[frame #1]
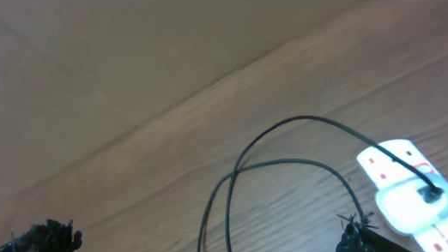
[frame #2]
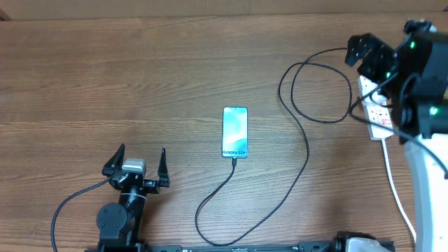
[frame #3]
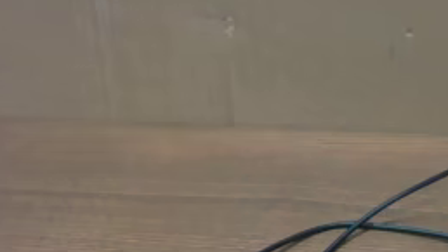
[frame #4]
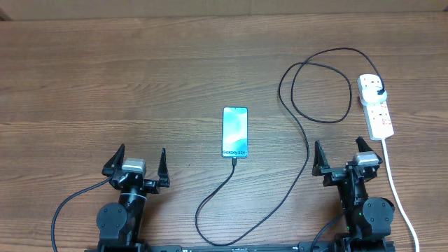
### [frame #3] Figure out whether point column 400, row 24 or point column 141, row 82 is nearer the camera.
point column 400, row 24

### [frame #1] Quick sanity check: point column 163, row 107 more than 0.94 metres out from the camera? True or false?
false

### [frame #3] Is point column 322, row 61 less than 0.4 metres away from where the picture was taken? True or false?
false

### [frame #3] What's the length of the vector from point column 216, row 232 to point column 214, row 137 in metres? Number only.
0.189

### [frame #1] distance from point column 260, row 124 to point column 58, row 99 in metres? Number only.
0.354

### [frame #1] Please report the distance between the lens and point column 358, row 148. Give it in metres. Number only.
0.392

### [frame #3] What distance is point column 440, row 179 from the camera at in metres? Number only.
0.505

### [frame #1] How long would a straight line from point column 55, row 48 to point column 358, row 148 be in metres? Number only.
0.463

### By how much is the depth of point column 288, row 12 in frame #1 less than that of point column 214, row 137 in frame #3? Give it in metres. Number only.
0.157

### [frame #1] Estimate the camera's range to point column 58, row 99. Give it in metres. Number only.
0.473

